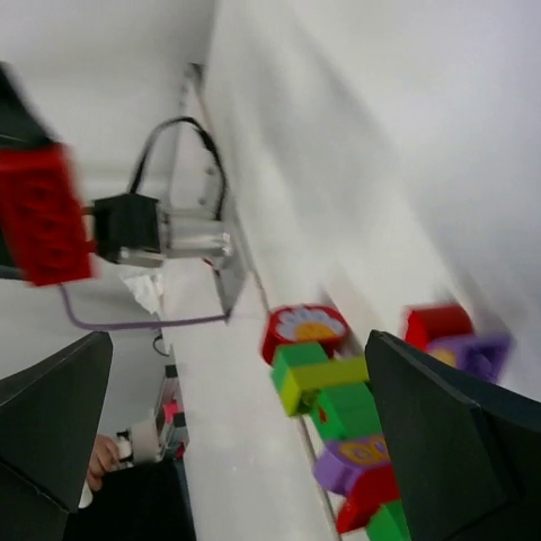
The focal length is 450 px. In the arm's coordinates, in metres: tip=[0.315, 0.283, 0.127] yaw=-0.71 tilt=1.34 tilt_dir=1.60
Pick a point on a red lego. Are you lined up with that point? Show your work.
Red lego: at (27, 183)
Going straight down, the gripper lands at: (530, 317)
Error right in the picture ≈ -0.068 m
Error up in the picture ≈ 0.059 m
Picture right, in the arm's axes = (cos(yaw), sin(yaw)) = (cos(-0.71), sin(-0.71)) = (0.758, -0.652)
Picture up, in the arm's axes = (-sin(yaw), cos(yaw)) = (0.652, 0.758)
Move = error right * picture right + error up * picture up = -0.068 * (0.758, -0.652) + 0.059 * (0.652, 0.758) = (-0.013, 0.089) m
New position = tip + move = (0.315, 0.283) + (-0.013, 0.089) = (0.302, 0.372) m
Distance to move = sqrt((-0.013)^2 + 0.089^2) = 0.090 m
Lined up (within 0.02 m)? 0.090 >= 0.02, so no
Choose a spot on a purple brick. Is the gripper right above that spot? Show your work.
Purple brick: at (480, 355)
Going straight down, the gripper lands at: (530, 317)
Error right in the picture ≈ -0.013 m
Error up in the picture ≈ -0.018 m
Picture right, in the arm's axes = (cos(yaw), sin(yaw)) = (cos(-0.71), sin(-0.71)) = (0.758, -0.652)
Picture up, in the arm's axes = (-sin(yaw), cos(yaw)) = (0.652, 0.758)
Move = error right * picture right + error up * picture up = -0.013 * (0.758, -0.652) + (-0.018) * (0.652, 0.758) = (-0.022, -0.005) m
New position = tip + move = (0.315, 0.283) + (-0.022, -0.005) = (0.293, 0.278) m
Distance to move = sqrt((-0.022)^2 + (-0.005)^2) = 0.023 m
Lined up (within 0.02 m)? 0.023 >= 0.02, so no
